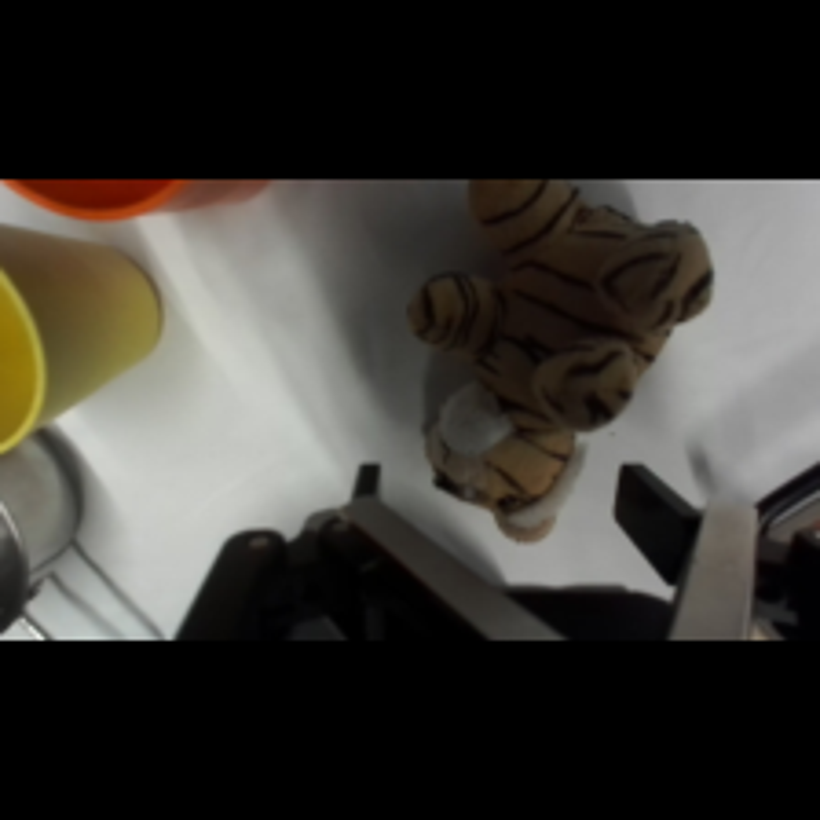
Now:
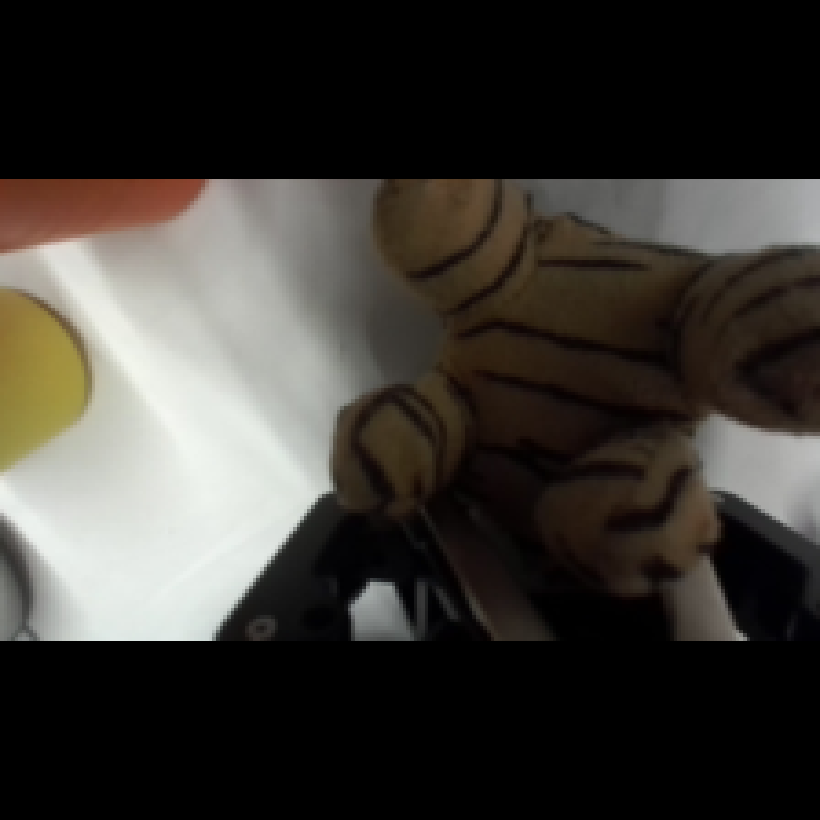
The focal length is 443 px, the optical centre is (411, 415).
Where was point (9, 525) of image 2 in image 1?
[73, 448]
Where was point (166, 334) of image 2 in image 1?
[230, 293]
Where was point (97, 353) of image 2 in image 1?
[171, 305]
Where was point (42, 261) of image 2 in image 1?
[136, 228]
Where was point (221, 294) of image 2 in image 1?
[278, 264]
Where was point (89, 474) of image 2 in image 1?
[150, 405]
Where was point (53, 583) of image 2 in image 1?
[104, 500]
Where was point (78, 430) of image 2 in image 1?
[146, 367]
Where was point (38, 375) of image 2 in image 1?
[136, 315]
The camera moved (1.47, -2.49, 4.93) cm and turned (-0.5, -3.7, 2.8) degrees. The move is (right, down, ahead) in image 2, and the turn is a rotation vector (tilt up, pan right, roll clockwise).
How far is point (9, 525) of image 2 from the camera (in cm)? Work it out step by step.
In image 1: (73, 448)
Lens distortion: small
Corrected for the turn = (73, 448) rotated by (0.5, 3.7, -2.8) degrees = (118, 458)
Disparity in x = 118 - 9 = 109 px
Pixels from centre = 118 - 411 = -293 px
Depth = (focal length * move right - pixels from centre * move ahead) / disparity = (443 * 1.47 - (-293) * 4.93) / 109 = (651.21 - (-1444.49)) / 109 = 2095.7 / 109 = 19.2 cm
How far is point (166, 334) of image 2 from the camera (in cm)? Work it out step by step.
In image 1: (230, 293)
Lens distortion: small
Corrected for the turn = (230, 293) rotated by (0.5, 3.7, -2.8) degrees = (257, 300)
Disparity in x = 257 - 166 = 91 px
Pixels from centre = 257 - 411 = -154 px
Depth = (focal length * move right - pixels from centre * move ahead) / disparity = (443 * 1.47 - (-154) * 4.93) / 91 = (651.21 - (-759.22)) / 91 = 1410.43 / 91 = 15.5 cm
